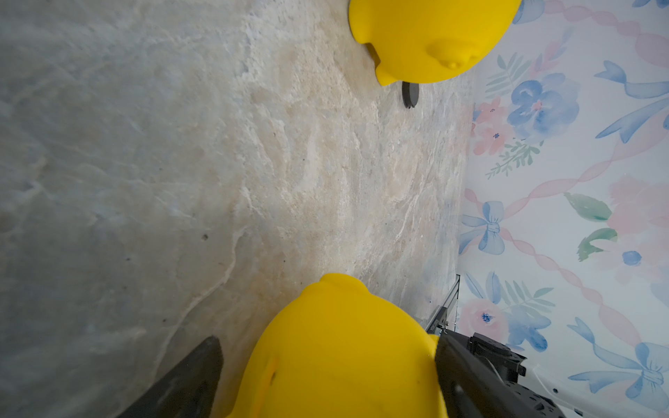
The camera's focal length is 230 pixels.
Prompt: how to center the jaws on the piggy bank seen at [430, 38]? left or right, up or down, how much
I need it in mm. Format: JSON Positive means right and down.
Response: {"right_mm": 63, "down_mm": -113}

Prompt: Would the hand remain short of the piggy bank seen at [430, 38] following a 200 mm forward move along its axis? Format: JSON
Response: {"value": false}

